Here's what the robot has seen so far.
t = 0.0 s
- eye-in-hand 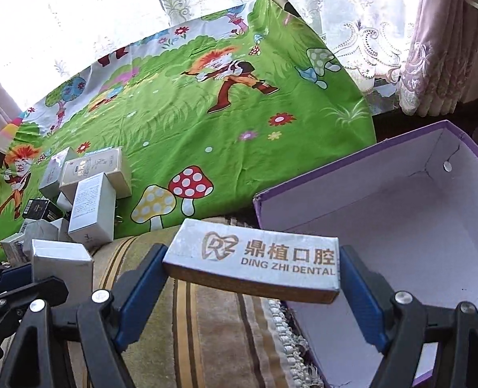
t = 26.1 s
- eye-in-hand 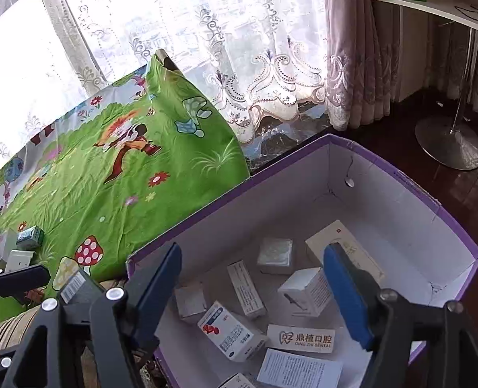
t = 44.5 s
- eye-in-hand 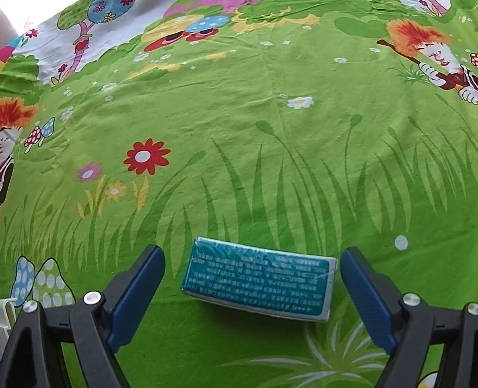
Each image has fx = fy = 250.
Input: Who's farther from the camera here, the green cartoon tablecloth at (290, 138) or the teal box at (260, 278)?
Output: the green cartoon tablecloth
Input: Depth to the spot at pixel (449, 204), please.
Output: 12.6 cm
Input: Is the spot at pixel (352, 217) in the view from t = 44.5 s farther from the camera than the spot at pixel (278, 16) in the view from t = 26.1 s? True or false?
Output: false
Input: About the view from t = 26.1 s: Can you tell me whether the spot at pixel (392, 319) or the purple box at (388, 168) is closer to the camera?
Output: the spot at pixel (392, 319)
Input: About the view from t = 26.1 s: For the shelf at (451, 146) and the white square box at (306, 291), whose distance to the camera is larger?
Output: the shelf
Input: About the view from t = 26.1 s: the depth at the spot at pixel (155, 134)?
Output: 43.7 cm
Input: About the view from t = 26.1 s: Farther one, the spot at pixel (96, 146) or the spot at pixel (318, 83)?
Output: the spot at pixel (318, 83)
